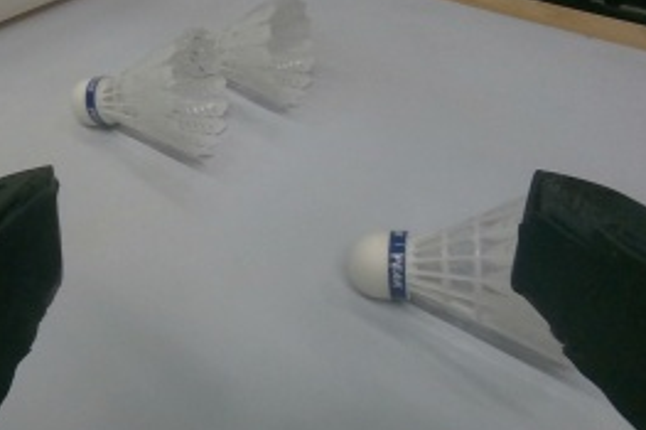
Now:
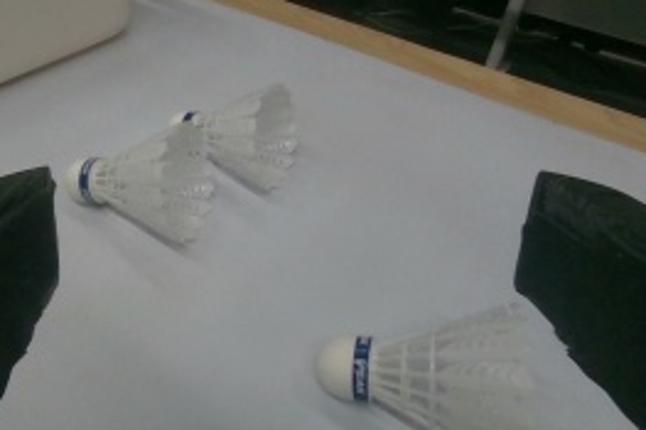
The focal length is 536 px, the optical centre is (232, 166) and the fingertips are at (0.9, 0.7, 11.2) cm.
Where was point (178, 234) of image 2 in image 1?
[192, 151]
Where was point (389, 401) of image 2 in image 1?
[428, 293]
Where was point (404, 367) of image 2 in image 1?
[444, 253]
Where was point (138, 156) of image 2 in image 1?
[146, 72]
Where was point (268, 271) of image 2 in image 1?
[290, 182]
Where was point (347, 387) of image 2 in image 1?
[383, 282]
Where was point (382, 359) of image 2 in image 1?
[420, 249]
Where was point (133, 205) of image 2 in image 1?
[144, 123]
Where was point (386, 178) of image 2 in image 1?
[411, 92]
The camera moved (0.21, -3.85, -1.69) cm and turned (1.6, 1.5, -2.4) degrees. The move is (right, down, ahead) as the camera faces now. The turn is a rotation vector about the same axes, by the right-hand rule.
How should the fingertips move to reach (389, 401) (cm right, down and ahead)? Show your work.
Same point in image 1: (428, 293)
Lens distortion: small
With the camera's turn undone = (428, 293) rotated by (-1.6, -1.5, 2.4) degrees = (408, 316)
Shift in y = 316 - 401 = -85 px
Pixels from centre = 316 - 166 = 150 px
Depth = (focal length * move down - pixels from centre * move ahead) / shift = (536 * (-3.85) - 150 * (-1.69)) / (-85) = (-2063.6 - (-253.5)) / (-85) = -1810.1 / (-85) = 21.3 cm
Right of the camera = (x - centre x) * depth / focal length = (389 - 232) * 21.3 / 536 = 6.2 cm
Down from the camera = (y - centre y) * depth / focal length = (401 - 166) * 21.3 / 536 = 9.3 cm
From the fingertips = (right, down, depth) - fingertips = (6.2, 9.3, 21.3) - (0.9, 0.7, 11.2) = (5.3, 8.6, 10.1) cm
Would closing now pinch that exact spot? no
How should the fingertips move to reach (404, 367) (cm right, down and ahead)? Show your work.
Same point in image 1: (444, 253)
Lens distortion: small
With the camera's turn undone = (444, 253) rotated by (-1.6, -1.5, 2.4) degrees = (425, 276)
Shift in y = 276 - 367 = -91 px
Pixels from centre = 276 - 166 = 110 px
Depth = (focal length * move down - pixels from centre * move ahead) / shift = (536 * (-3.85) - 110 * (-1.69)) / (-91) = (-2063.6 - (-185.9)) / (-91) = -1877.7 / (-91) = 20.6 cm
Right of the camera = (x - centre x) * depth / focal length = (404 - 232) * 20.6 / 536 = 6.6 cm
Down from the camera = (y - centre y) * depth / focal length = (367 - 166) * 20.6 / 536 = 7.7 cm
From the fingertips = (right, down, depth) - fingertips = (6.6, 7.7, 20.6) - (0.9, 0.7, 11.2) = (5.7, 7.0, 9.4) cm
Would closing now pinch that exact spot? no
